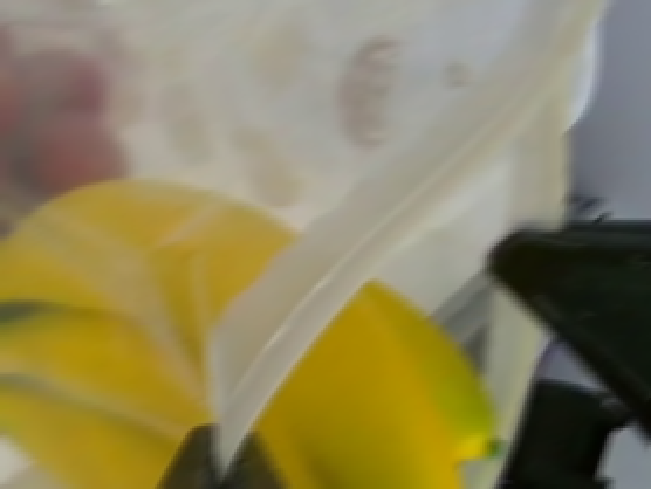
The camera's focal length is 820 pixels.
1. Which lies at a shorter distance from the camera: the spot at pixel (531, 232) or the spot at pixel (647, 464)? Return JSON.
{"answer": "spot at pixel (531, 232)"}
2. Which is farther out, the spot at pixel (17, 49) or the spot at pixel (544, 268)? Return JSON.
{"answer": "spot at pixel (17, 49)"}
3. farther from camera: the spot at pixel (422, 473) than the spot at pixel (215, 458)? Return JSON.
{"answer": true}
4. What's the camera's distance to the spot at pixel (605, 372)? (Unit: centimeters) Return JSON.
{"answer_cm": 20.0}
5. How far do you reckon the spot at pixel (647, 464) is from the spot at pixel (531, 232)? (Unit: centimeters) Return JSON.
{"answer_cm": 41.1}
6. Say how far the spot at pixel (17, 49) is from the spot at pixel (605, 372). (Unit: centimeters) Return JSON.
{"answer_cm": 27.7}
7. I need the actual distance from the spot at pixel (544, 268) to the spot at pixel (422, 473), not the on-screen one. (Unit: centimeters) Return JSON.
{"answer_cm": 5.8}
